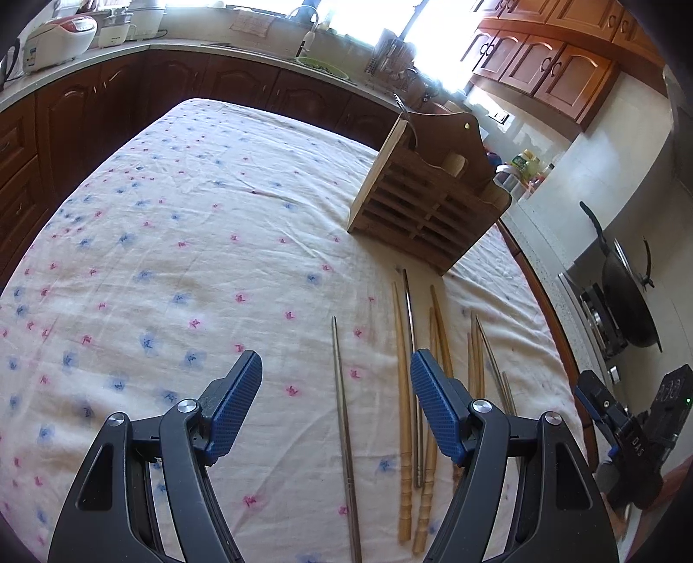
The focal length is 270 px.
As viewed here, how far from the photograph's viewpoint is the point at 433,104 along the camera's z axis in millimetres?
1370

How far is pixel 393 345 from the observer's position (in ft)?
0.744

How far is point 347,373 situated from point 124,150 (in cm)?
36.8

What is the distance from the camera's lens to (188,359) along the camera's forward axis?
14.7cm

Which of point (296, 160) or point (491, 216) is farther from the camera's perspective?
point (296, 160)

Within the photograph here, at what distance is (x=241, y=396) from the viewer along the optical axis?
8.9 centimetres

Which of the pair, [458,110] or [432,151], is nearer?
[432,151]

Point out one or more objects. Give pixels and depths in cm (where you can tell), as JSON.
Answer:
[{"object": "wooden utensil holder", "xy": [427, 204], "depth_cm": 26.6}, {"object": "stove", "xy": [603, 322]}, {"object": "table", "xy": [152, 243], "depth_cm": 18.2}]

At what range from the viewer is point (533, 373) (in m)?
0.300

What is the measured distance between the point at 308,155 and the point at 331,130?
3.198 feet

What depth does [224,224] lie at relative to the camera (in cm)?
22.9

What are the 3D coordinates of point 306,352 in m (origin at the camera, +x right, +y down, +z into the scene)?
(-0.019, 0.049, 0.189)

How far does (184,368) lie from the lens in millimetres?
142

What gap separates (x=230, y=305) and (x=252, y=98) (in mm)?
1260

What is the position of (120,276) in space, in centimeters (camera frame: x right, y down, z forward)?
(-15.9, -0.6, 15.3)

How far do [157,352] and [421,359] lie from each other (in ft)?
0.502

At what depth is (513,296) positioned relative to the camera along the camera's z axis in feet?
1.351

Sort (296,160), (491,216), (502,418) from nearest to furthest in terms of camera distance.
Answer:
(502,418) → (491,216) → (296,160)
